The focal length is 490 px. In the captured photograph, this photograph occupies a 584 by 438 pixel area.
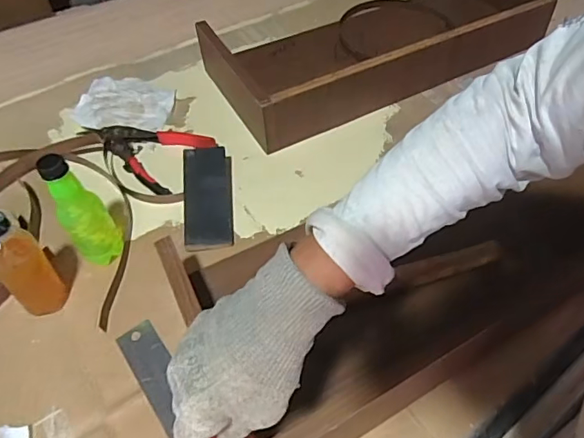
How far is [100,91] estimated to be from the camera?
0.970 meters

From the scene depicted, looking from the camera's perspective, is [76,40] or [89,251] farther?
[76,40]

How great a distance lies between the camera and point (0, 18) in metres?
1.745

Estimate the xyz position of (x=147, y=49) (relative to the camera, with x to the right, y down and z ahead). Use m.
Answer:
(-0.310, -0.374, 1.091)

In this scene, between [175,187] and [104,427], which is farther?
[175,187]

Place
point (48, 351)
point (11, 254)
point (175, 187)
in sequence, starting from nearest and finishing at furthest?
1. point (11, 254)
2. point (48, 351)
3. point (175, 187)

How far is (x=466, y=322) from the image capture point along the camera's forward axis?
25.87 inches

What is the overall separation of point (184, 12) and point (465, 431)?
104.1cm

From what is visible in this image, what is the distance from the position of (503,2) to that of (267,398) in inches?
40.49

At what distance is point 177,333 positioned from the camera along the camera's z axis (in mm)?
691

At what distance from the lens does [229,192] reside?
0.795 metres

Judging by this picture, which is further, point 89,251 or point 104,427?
point 89,251

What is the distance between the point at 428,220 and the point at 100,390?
0.476 meters

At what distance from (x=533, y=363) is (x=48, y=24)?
1.186 meters

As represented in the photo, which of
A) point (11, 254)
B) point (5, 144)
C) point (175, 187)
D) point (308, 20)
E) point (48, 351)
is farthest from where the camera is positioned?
point (308, 20)

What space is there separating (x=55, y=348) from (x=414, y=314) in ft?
1.508

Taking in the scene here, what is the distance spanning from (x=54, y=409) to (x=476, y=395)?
0.498 m

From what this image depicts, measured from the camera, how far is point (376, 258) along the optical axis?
35.1 centimetres

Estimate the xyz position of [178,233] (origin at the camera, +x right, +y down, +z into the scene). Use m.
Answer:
(-0.168, 0.018, 0.789)

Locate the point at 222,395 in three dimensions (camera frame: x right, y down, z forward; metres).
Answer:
(-0.041, 0.109, 0.334)

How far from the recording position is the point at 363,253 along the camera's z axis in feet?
1.137

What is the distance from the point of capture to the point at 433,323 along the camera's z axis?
657 mm

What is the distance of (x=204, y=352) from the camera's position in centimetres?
34.6
